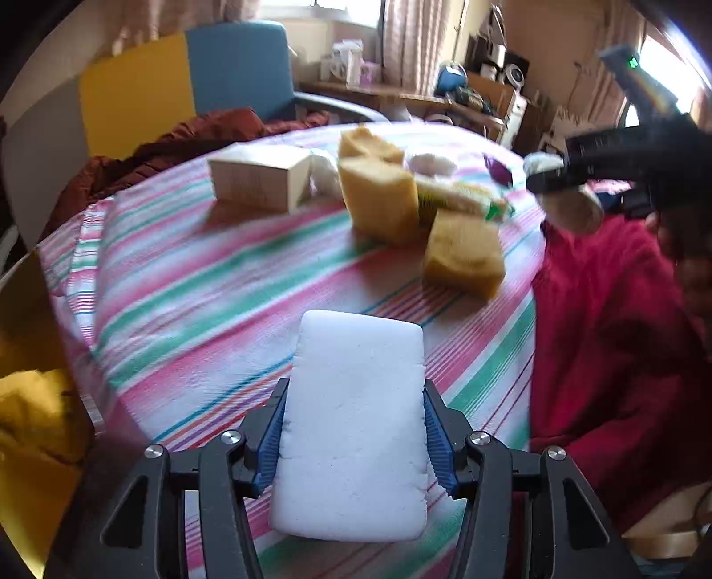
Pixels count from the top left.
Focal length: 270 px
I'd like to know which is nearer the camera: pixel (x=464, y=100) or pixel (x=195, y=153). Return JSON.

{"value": "pixel (x=195, y=153)"}

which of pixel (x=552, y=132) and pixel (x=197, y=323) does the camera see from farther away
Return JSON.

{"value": "pixel (x=552, y=132)"}

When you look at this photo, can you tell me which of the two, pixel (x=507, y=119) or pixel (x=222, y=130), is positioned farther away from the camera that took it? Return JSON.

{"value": "pixel (x=507, y=119)"}

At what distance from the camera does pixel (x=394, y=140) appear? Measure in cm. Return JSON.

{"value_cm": 42.7}

